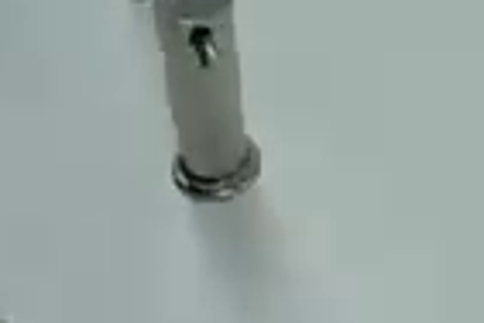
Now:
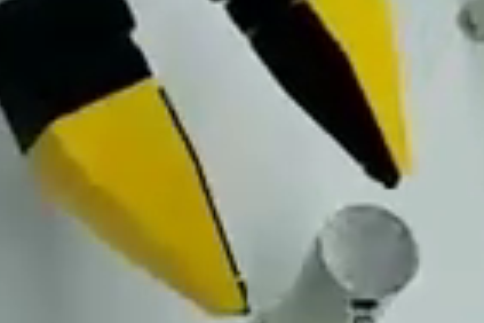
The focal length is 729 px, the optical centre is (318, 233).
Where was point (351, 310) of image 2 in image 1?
out of view
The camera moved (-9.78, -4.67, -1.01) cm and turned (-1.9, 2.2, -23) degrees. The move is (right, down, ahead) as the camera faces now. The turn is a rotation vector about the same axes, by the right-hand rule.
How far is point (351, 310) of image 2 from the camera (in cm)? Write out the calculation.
Match in image 1: out of view, so can't triangulate
Estimated depth ≈ 13.6 cm
